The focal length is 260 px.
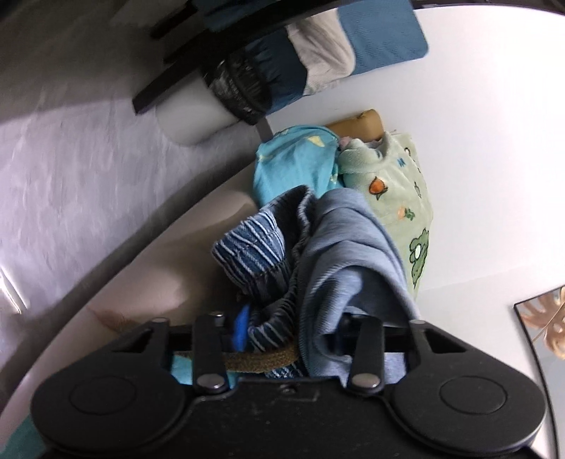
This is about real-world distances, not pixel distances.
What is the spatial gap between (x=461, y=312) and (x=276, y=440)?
1.474m

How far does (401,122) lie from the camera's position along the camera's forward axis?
38.46 inches

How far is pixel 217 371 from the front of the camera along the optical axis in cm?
6.3

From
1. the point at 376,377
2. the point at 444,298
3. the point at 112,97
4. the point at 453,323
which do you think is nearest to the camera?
the point at 376,377

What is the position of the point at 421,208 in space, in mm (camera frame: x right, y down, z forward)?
(405, -107, 734)

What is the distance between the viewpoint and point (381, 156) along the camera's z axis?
1.944 feet

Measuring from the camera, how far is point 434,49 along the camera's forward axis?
0.759 meters

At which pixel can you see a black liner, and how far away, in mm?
(236, 88), 522 mm

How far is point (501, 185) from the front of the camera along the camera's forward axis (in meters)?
0.968

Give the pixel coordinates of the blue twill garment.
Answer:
(346, 254)

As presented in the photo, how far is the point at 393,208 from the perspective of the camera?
2.107 feet

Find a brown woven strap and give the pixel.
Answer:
(261, 358)

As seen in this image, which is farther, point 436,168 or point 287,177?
point 436,168

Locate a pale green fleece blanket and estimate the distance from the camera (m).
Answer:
(399, 198), 0.654 m

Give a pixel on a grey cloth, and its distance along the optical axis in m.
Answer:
[325,49], 0.539 m

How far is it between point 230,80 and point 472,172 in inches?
43.87

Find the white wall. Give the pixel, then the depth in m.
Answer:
[477,141], 0.911 m

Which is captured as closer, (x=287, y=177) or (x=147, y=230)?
(x=287, y=177)

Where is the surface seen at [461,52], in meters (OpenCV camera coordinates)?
(0.746, -0.826, 0.720)

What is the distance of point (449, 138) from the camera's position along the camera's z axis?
3.113 ft

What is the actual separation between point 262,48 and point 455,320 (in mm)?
1444

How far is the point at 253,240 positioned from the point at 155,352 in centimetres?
9.7

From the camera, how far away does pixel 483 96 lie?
0.791 metres
